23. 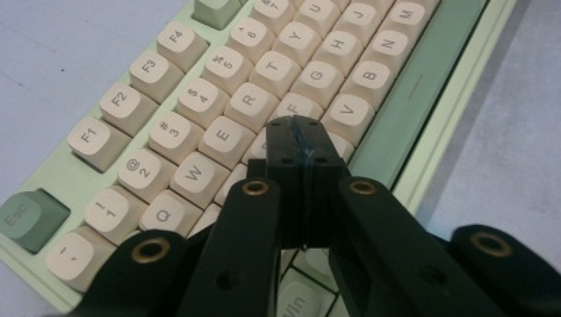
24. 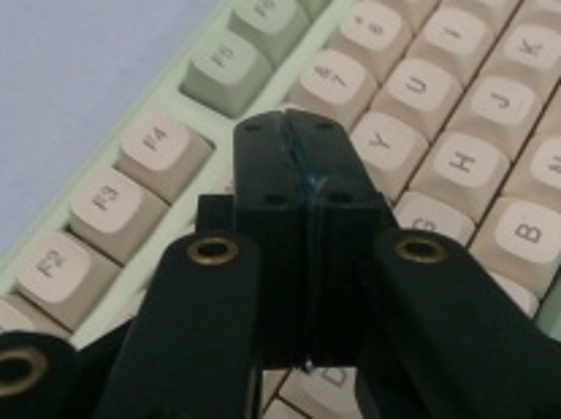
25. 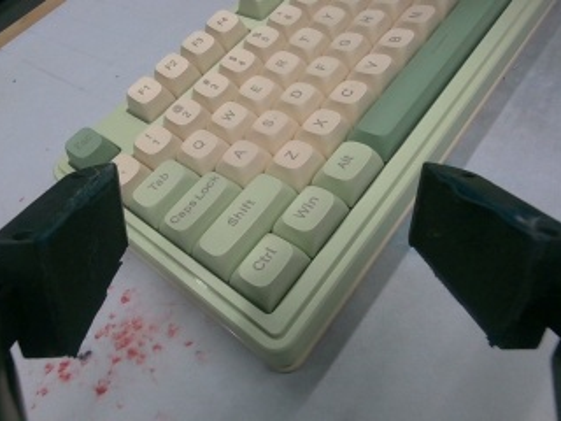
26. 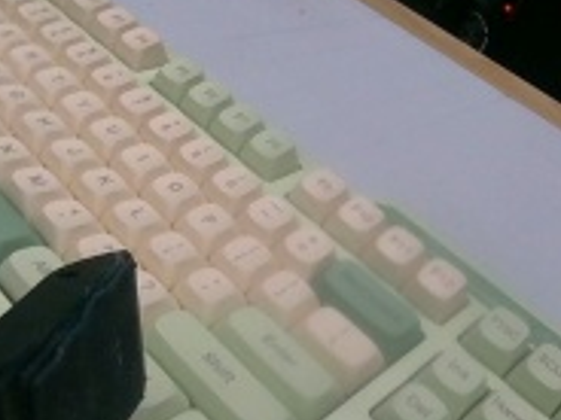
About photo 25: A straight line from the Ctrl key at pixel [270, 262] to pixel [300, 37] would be 11.7 cm long.
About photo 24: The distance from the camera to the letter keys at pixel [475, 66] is 15.1 cm.
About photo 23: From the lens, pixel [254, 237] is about 6.1 cm away.
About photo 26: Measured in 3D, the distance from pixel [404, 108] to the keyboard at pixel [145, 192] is 21.7 cm.
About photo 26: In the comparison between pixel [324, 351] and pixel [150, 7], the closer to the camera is pixel [324, 351].
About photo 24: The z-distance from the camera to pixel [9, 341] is 6.5 cm.
